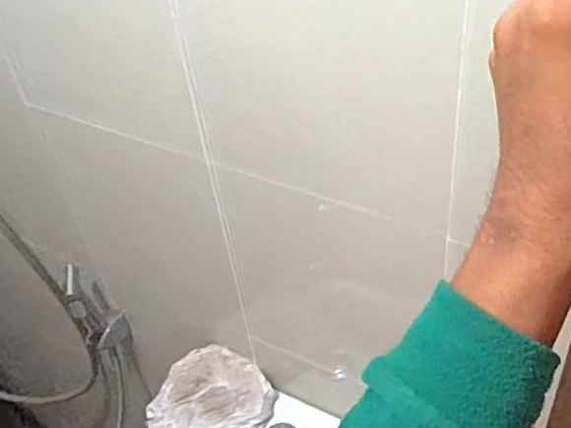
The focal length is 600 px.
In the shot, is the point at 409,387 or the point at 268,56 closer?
the point at 409,387

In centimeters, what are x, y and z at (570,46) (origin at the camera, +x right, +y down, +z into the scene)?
(10.3, -6.1, 20.7)

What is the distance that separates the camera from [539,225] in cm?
22.2

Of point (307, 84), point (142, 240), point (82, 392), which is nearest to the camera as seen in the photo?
point (307, 84)

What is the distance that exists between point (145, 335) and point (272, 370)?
1.166 feet

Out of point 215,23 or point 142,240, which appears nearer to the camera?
point 215,23

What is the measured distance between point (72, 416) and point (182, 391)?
814 millimetres

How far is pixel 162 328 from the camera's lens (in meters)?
1.218

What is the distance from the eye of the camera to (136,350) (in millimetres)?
1168

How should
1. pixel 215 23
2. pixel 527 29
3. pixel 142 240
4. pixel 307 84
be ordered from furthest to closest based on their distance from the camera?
1. pixel 142 240
2. pixel 307 84
3. pixel 215 23
4. pixel 527 29

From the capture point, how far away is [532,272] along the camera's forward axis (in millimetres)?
222

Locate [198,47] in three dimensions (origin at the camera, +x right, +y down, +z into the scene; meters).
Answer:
(-0.083, -0.169, 0.668)

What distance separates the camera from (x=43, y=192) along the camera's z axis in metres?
1.127

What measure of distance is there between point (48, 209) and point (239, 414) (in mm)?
498

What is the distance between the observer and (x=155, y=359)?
1199 millimetres

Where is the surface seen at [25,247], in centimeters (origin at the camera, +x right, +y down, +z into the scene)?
(-44.3, 6.5, 117.1)

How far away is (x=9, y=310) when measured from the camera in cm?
173.8

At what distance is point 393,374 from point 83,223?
929 millimetres

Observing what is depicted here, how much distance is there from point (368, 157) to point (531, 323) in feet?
2.068

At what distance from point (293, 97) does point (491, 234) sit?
0.546m

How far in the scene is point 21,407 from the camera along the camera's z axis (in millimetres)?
1684

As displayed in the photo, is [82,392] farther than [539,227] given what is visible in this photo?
Yes

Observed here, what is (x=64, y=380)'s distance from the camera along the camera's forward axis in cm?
182.1
